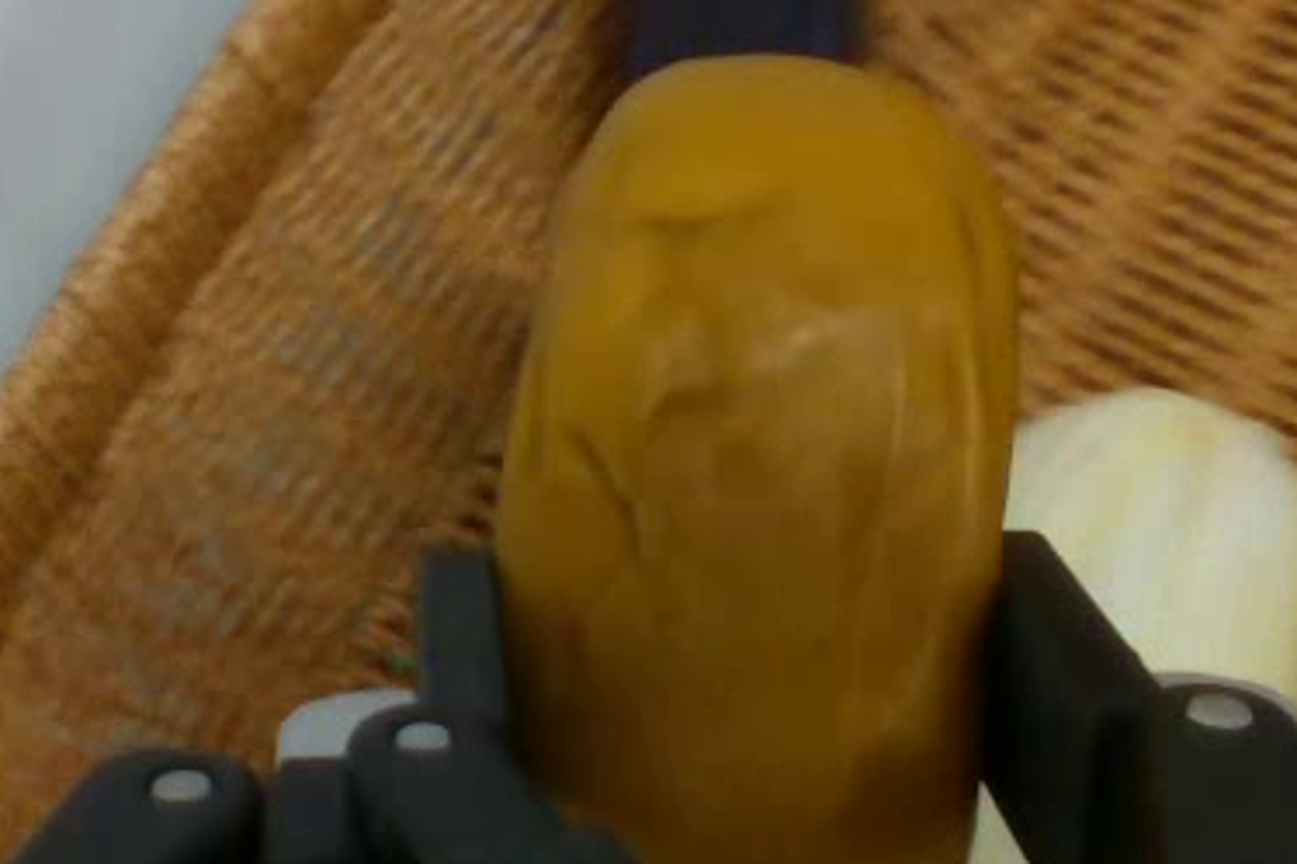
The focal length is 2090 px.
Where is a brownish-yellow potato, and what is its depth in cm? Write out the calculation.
Location: (764, 400)
Endpoints: (505, 488), (998, 539)
Apparent size = sqrt((998 - 505)**2 + (539 - 488)**2) = 496 px
True size ~ 4.1 cm
Distance from the camera = focal length * true size / apparent size = 2090 * 4.1 / 496 = 17.3 cm
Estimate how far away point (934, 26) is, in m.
0.37
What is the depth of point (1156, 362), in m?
0.34
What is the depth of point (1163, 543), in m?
0.28
